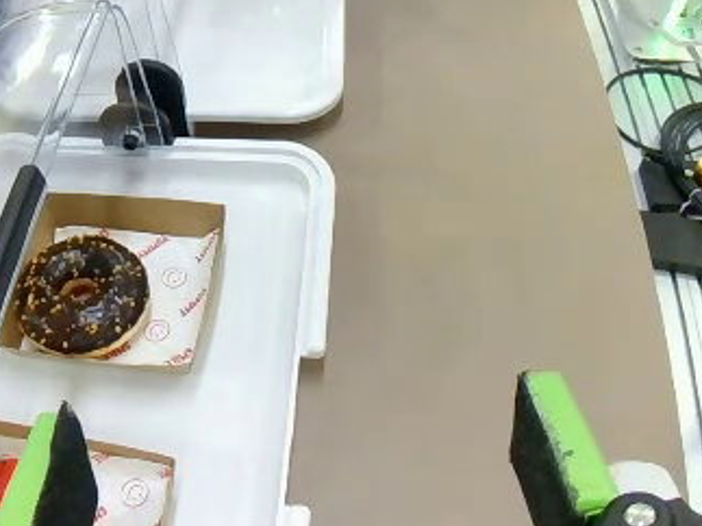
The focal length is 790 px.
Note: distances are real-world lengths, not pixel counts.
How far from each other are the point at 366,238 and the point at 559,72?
26.0 centimetres

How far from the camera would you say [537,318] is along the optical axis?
0.546m

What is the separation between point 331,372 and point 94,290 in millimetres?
169

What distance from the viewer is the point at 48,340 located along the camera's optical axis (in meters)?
0.488

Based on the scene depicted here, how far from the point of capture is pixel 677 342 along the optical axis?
0.709 metres

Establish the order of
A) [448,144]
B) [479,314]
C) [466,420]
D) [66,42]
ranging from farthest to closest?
[448,144]
[479,314]
[466,420]
[66,42]

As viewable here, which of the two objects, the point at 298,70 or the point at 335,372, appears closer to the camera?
the point at 335,372

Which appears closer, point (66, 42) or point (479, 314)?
point (66, 42)

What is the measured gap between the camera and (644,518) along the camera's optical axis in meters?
0.101

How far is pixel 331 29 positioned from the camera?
2.227 feet

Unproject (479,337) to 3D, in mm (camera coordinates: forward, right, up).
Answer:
(536, 89, -52)

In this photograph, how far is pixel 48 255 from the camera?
0.526 meters

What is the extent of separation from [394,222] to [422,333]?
0.311 ft

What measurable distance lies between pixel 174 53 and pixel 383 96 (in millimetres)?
192

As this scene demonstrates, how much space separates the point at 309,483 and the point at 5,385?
0.210 metres

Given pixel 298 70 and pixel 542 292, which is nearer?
pixel 542 292

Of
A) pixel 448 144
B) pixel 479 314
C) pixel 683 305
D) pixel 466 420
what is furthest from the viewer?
pixel 683 305

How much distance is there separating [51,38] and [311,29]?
1.013 feet

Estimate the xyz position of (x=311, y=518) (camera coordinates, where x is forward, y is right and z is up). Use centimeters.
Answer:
(46.0, -2.0, -15.5)

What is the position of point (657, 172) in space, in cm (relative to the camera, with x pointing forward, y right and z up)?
(79.7, 33.0, 8.9)

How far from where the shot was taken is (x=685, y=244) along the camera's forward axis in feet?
2.448

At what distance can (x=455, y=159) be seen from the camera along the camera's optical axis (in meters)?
0.625

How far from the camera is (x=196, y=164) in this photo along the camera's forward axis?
0.586m
